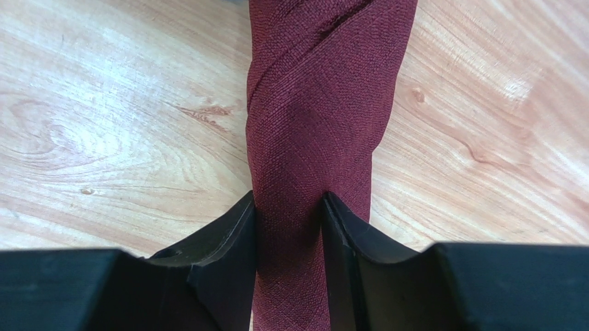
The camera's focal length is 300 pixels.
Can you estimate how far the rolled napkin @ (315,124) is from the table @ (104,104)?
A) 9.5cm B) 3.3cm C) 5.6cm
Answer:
A
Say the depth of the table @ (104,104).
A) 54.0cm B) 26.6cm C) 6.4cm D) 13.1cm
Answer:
D
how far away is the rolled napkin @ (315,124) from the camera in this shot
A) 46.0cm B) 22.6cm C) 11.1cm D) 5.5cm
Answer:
C
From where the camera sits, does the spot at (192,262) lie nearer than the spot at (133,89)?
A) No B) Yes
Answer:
B
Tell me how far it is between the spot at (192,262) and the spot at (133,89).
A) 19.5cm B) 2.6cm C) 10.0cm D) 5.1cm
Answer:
C
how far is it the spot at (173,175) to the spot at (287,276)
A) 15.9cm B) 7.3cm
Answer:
B
